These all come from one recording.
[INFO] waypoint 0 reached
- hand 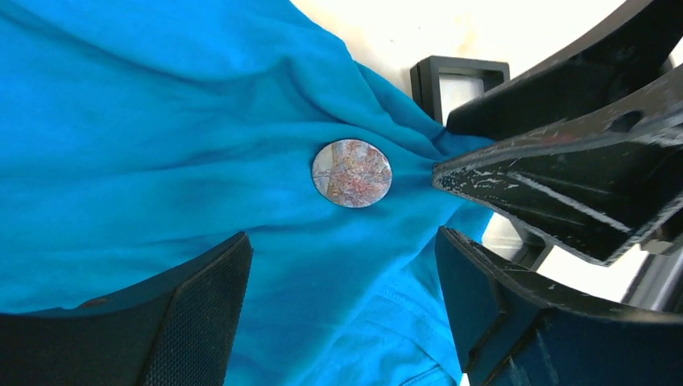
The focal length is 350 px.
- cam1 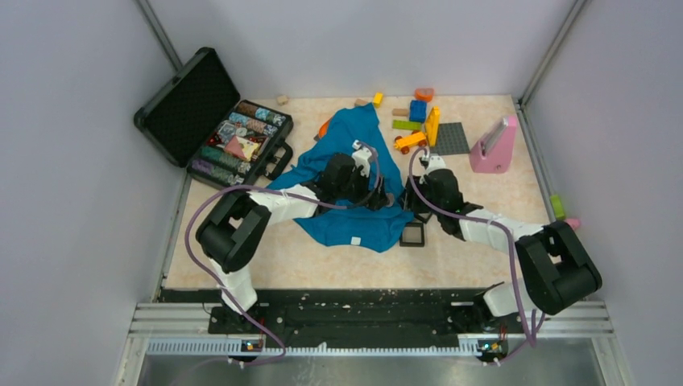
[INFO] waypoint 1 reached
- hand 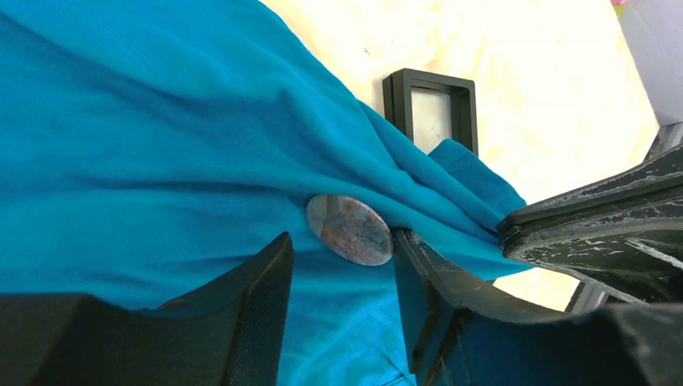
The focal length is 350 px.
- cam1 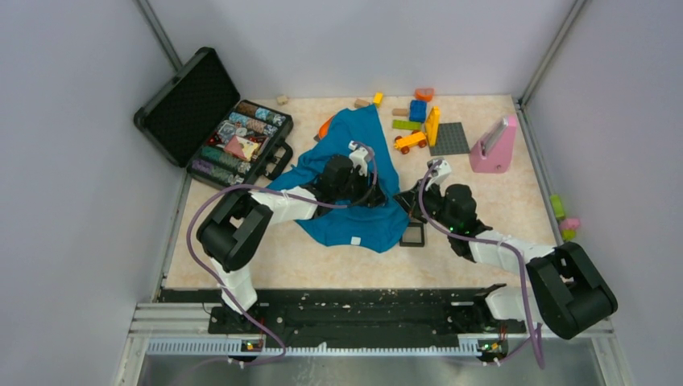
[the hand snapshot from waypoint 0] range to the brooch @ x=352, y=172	0.188 meters
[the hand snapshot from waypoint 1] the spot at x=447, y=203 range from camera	0.145 meters
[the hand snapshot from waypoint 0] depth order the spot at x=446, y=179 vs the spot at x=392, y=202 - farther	the spot at x=392, y=202
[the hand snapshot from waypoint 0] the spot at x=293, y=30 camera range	0.178 meters
